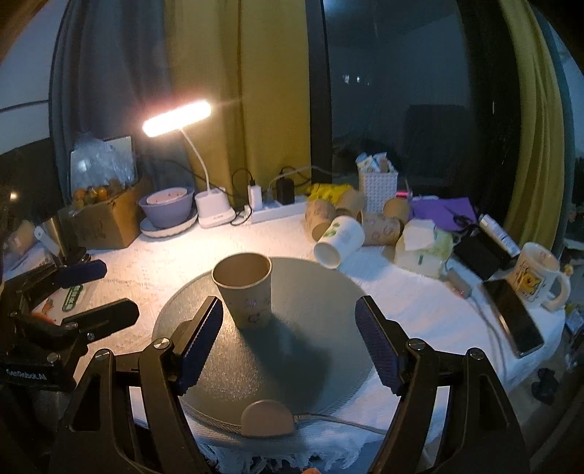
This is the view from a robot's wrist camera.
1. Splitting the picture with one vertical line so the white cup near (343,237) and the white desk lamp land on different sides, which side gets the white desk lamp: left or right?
left
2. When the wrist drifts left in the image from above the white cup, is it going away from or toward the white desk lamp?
toward
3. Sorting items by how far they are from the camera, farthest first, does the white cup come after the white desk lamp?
yes
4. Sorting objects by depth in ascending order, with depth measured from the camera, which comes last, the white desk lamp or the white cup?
the white desk lamp
